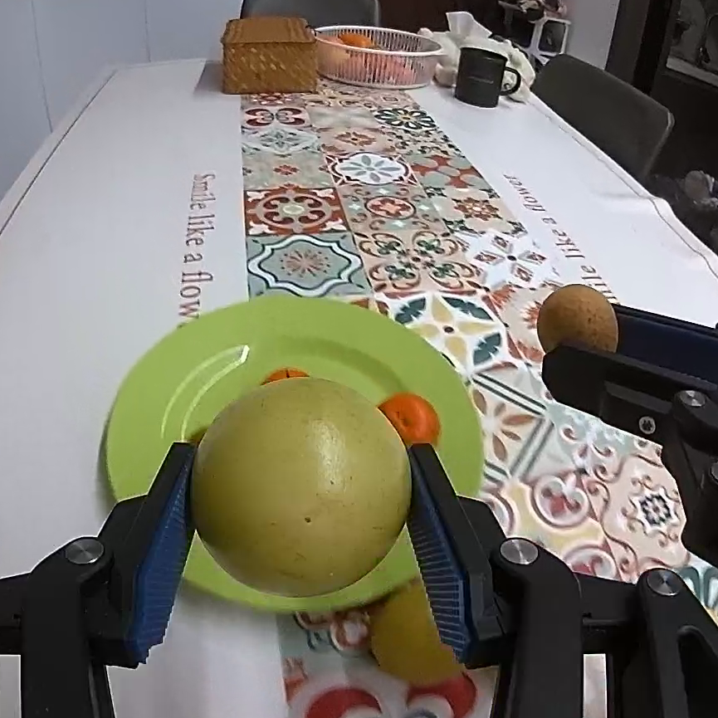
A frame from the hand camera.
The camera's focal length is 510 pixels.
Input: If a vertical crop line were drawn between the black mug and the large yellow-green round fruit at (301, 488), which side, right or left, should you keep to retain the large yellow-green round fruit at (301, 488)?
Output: left
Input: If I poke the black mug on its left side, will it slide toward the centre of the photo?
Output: no
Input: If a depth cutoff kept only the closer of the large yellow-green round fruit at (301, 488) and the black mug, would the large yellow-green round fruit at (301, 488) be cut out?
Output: no
